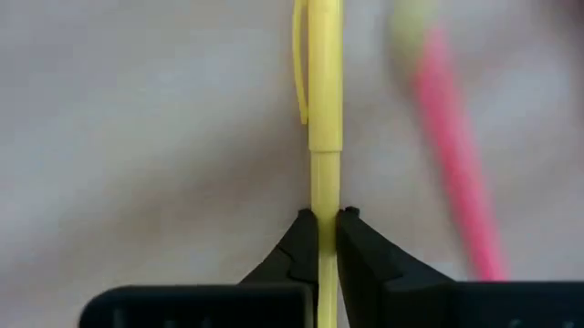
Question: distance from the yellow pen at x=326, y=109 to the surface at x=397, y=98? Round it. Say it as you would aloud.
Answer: Three centimetres.

